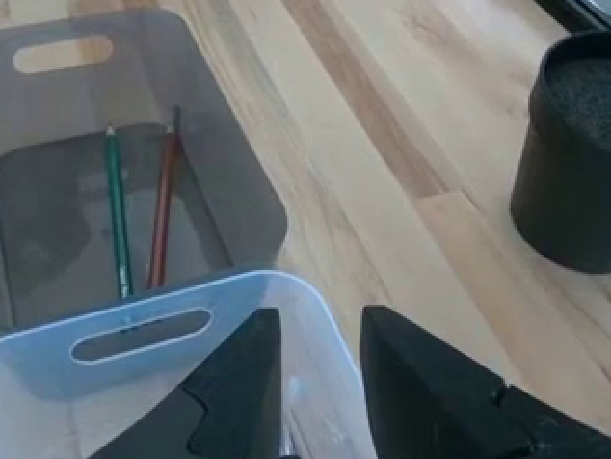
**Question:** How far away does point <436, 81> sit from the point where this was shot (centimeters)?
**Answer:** 48.6

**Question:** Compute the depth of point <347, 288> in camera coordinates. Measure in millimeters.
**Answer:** 355

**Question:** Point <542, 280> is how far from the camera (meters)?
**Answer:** 0.376

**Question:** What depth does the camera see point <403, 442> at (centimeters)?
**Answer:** 9.0

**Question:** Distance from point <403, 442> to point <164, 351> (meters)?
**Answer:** 0.207

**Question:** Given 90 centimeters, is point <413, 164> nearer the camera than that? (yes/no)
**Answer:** yes

